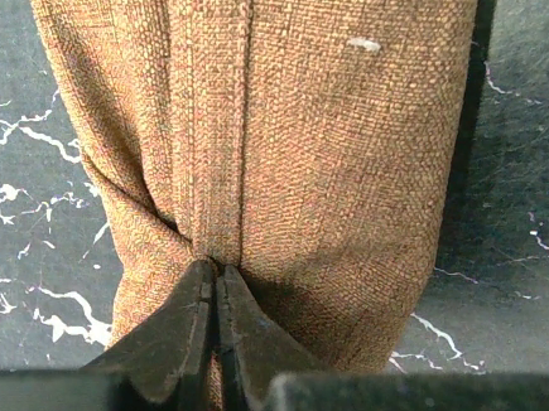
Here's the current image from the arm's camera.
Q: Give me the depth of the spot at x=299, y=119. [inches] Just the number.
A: 4.5
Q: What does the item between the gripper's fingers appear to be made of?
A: Coarsely woven fabric
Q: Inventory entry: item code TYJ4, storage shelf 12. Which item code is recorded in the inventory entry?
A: The recorded item code is TYJ4.
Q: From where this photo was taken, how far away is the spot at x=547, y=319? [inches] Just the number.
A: 4.9
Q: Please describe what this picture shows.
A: A dark gripper pinches a piece of brown woven fabric that lies on a dark, marble-patterned surface with white veins.
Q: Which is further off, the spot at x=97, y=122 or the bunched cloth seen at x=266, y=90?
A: spot at x=97, y=122
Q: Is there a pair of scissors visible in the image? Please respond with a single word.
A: No
